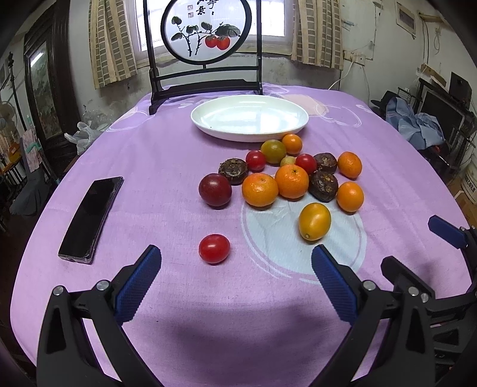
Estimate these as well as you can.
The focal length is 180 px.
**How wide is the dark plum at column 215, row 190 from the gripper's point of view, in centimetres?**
It's about 4 cm across.

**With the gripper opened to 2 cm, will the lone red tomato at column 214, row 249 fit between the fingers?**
No

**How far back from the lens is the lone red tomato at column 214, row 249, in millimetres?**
The camera is 162 mm from the lone red tomato at column 214, row 249.

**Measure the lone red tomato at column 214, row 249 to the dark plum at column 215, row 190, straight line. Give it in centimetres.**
The distance is about 7 cm.

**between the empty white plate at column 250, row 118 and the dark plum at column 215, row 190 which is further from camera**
My answer is the empty white plate.

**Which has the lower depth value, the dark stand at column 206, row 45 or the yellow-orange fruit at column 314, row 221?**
The yellow-orange fruit is the nearer one.

